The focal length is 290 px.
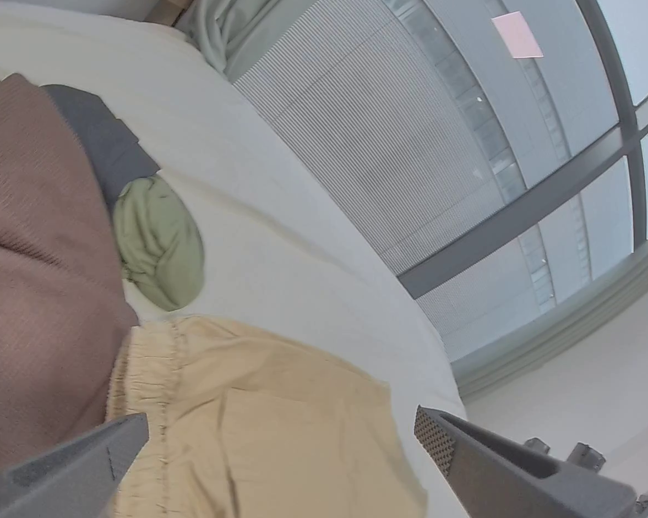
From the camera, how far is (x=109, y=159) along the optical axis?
0.192 metres

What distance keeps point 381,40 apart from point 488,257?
1.137 metres

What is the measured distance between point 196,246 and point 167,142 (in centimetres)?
21.3

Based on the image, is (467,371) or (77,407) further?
(467,371)

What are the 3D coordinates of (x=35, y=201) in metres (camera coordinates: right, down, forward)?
(-0.164, -0.037, 0.113)

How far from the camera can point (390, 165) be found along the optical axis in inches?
49.51

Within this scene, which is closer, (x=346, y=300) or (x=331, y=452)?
(x=331, y=452)

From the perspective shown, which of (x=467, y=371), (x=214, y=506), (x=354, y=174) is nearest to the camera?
(x=214, y=506)

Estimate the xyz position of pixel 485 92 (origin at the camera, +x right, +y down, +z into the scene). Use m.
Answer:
(0.723, -0.719, 1.092)

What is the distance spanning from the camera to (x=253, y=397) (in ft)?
0.684

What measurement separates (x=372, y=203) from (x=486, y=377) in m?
1.440

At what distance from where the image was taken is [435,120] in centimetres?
115.7

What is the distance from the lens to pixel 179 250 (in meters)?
0.230

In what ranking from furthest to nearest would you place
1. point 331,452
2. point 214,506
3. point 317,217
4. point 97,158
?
point 317,217
point 331,452
point 97,158
point 214,506

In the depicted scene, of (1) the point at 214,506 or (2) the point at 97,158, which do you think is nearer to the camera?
(1) the point at 214,506

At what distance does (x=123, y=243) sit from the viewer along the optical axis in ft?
0.641

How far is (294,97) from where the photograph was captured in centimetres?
109.2

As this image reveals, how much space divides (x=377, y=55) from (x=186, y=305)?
1201 mm

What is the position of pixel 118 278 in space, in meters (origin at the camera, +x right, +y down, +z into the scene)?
(-0.142, 0.013, 0.168)

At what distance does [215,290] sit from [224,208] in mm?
152

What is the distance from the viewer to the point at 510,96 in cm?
109.7

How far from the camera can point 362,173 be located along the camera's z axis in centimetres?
126.9

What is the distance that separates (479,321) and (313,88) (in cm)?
155.8
